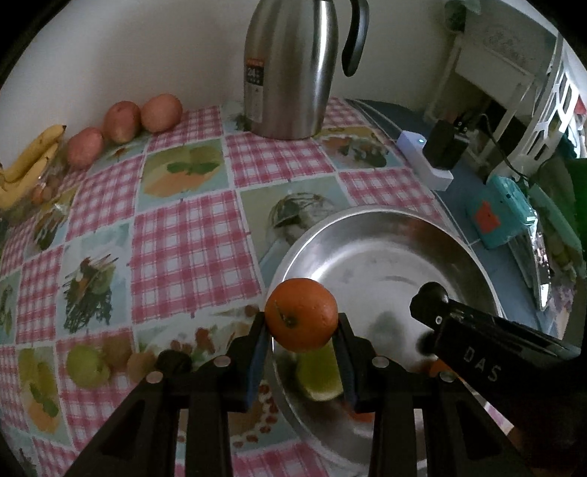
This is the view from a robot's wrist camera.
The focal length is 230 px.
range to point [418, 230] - 207 millimeters
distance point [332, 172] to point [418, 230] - 122 millimeters
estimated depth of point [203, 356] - 148 millimeters
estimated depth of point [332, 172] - 270 millimeters
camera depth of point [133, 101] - 282 millimeters
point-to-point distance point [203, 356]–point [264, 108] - 290 millimeters
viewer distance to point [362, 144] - 318 millimeters
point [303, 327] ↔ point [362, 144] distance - 305 millimeters
